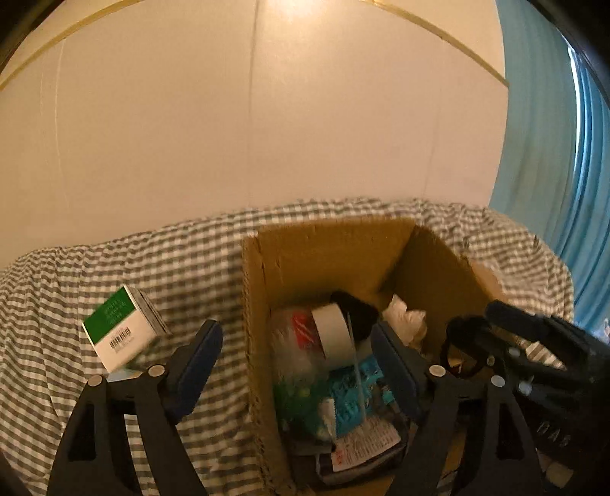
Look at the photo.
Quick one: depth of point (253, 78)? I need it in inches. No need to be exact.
Approximately 10 in.
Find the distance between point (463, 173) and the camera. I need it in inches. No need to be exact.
About 17 in from the camera.
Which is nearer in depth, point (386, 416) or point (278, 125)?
Should be point (386, 416).
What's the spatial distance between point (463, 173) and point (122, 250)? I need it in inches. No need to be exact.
The distance is about 27 in.
